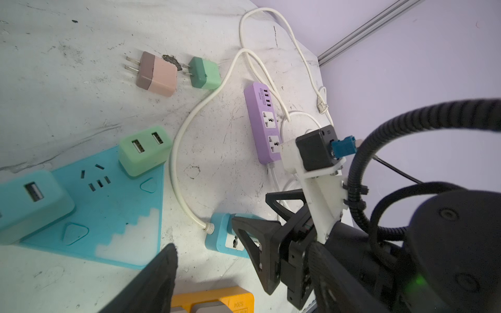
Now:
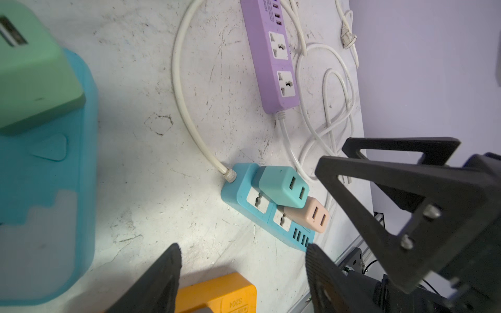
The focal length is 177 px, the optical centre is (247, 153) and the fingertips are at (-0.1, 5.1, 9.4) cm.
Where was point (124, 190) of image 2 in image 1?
[169, 214]
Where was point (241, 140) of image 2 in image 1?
[243, 182]
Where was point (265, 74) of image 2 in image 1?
[260, 138]
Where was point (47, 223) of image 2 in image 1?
[146, 225]
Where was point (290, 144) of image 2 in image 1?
[278, 186]
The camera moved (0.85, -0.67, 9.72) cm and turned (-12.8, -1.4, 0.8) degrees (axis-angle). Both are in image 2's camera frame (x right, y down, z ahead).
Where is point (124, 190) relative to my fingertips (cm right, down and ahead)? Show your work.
Match in image 1: (169, 214)
Lens distortion: small
Without the rotation = (169, 214) rotated by (12.8, 1.4, -0.8) degrees = (178, 173)
Parallax in x = 178 − 124 = 54 px
Pixels from centre = 178 − 247 = -69 px
Depth = (focal length × move right − pixels from centre × move ahead) ÷ parallax = (177 × 0.85 − (-69) × 9.72) ÷ 54 = (150.45 − (-670.68)) ÷ 54 = 821.13 ÷ 54 = 15.2 cm
Right of the camera ≈ -10.6 cm
Down from the camera ≈ 2.9 cm
Offset = (right, down, depth) − fingertips = (-10.6, 2.9, 15.2) − (-0.1, 5.1, 9.4) = (-10.5, -2.2, 5.8) cm
Would closing now pinch that exact spot? no
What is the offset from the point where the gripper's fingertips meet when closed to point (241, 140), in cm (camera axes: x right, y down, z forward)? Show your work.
Match in image 1: (243, 182)
Lens distortion: small
Without the rotation = (243, 182) rotated by (12.8, 1.4, -0.8) degrees = (247, 142)
Parallax in x = 247 − 241 = 6 px, too small to triangulate
Depth by eye ≈ 23.3 cm
Right of the camera = (x − centre x) × depth ÷ focal length = (241 − 247) × 23.3 ÷ 177 = -0.8 cm
Down from the camera = (y − centre y) × depth ÷ focal length = (140 − 153) × 23.3 ÷ 177 = -1.7 cm
Offset = (right, down, depth) − fingertips = (-0.8, -1.7, 23.3) − (-0.1, 5.1, 9.4) = (-0.7, -6.8, 13.9) cm
Would closing now pinch that exact spot? no
